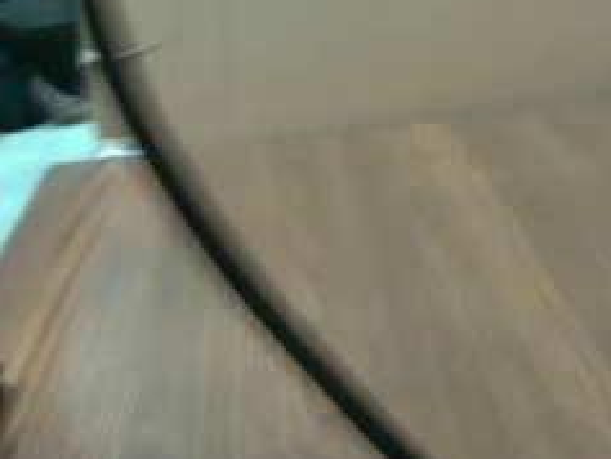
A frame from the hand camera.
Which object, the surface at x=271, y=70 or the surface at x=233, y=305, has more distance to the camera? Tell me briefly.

The surface at x=271, y=70, I'd say.

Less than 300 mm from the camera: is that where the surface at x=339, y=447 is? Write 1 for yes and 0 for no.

0

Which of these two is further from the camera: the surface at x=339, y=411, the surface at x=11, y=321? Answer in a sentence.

The farther one is the surface at x=11, y=321.

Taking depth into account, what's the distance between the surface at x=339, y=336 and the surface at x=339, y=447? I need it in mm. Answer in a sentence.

My estimate is 105 mm.

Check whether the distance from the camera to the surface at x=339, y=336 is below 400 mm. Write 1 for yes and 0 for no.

0

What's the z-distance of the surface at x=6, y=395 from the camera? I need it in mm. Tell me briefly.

Maybe 526 mm.

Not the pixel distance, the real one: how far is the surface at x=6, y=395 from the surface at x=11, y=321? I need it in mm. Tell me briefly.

About 92 mm apart.

